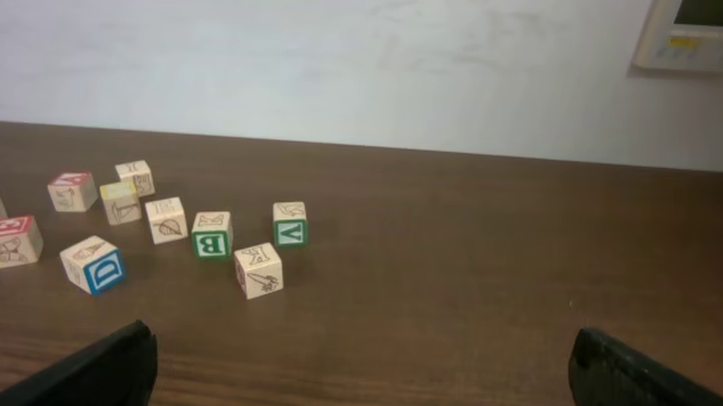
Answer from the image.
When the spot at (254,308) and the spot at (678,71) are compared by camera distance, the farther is the spot at (678,71).
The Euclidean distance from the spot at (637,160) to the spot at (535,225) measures 27.4 cm.
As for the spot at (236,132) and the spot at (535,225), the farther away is the spot at (236,132).
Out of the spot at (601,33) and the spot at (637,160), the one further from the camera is the spot at (637,160).
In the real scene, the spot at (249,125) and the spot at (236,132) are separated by 2.3 cm, point to point.
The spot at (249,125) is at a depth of 62.0 cm.
